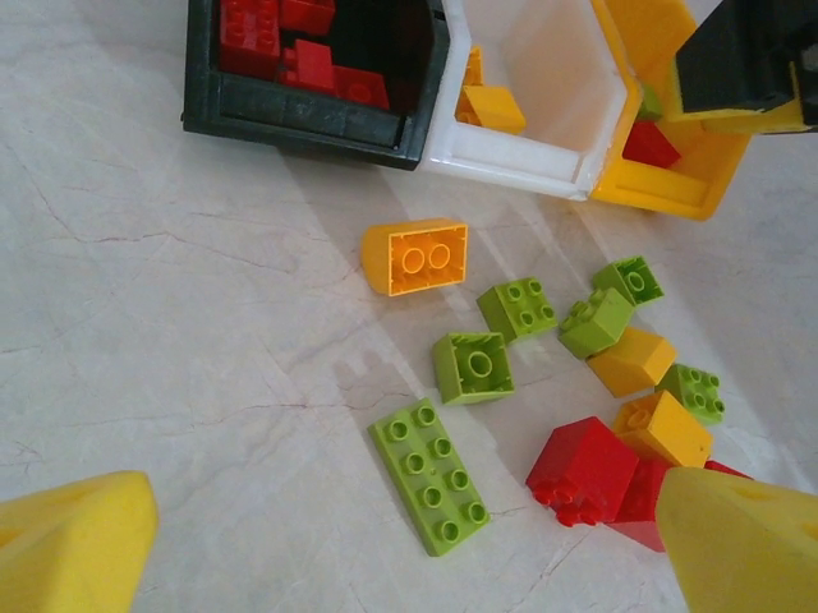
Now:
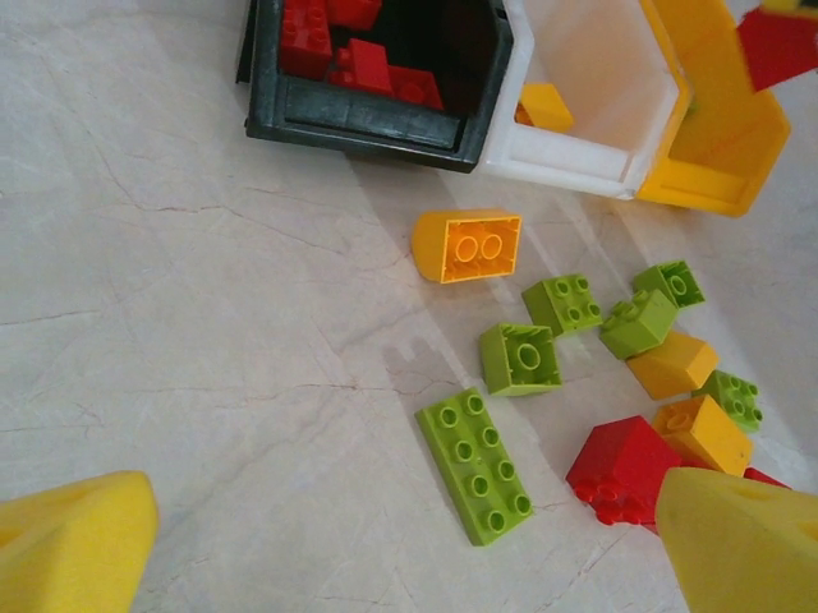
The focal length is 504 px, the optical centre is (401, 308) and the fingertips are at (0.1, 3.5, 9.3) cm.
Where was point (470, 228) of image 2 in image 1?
[415, 240]
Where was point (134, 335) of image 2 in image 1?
[76, 368]
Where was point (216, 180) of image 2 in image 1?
[158, 207]
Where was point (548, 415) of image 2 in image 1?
[506, 420]
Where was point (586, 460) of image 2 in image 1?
[544, 463]
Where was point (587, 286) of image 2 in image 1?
[540, 289]
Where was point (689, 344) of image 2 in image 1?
[647, 340]
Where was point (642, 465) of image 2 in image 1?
[598, 466]
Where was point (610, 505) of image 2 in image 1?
[569, 507]
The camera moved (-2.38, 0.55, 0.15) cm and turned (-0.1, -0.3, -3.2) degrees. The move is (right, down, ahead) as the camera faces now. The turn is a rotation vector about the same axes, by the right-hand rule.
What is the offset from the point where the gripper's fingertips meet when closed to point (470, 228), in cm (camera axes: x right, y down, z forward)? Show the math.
Match in image 1: (415, 240)
Lens distortion: small
Without the rotation = (415, 240) rotated by (0.1, 0.3, 3.2) degrees = (421, 240)
Disparity in x = 421 - 470 = -49 px
Pixels from centre = 421 - 401 = 20 px
Depth = (focal length * move right - pixels from centre * move ahead) / disparity = (504 * (-2.38) - 20 * 0.15) / (-49) = (-1199.52 - 3) / (-49) = -1202.52 / (-49) = 24.5 cm
Right of the camera = (x - centre x) * depth / focal length = (470 - 401) * 24.5 / 504 = 3.4 cm
Down from the camera = (y - centre y) * depth / focal length = (228 - 308) * 24.5 / 504 = -3.9 cm
Offset = (right, down, depth) - fingertips = (3.4, -3.9, 24.5) - (0.1, 3.5, 9.3) = (3.3, -7.4, 15.2) cm
Between the fingers? no
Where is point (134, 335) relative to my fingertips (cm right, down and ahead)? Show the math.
Match in image 1: (76, 368)
Lens distortion: small
Without the rotation = (76, 368) rotated by (0.1, 0.3, 3.2) degrees = (77, 349)
Disparity in x = 77 - 134 = -57 px
Pixels from centre = 77 - 401 = -324 px
Depth = (focal length * move right - pixels from centre * move ahead) / disparity = (504 * (-2.38) - (-324) * 0.15) / (-57) = (-1199.52 - (-48.6)) / (-57) = -1150.92 / (-57) = 20.2 cm
Right of the camera = (x - centre x) * depth / focal length = (134 - 401) * 20.2 / 504 = -10.7 cm
Down from the camera = (y - centre y) * depth / focal length = (335 - 308) * 20.2 / 504 = 1.1 cm
Offset = (right, down, depth) - fingertips = (-10.7, 1.1, 20.2) - (0.1, 3.5, 9.3) = (-10.8, -2.4, 10.9) cm
Between the fingers? no
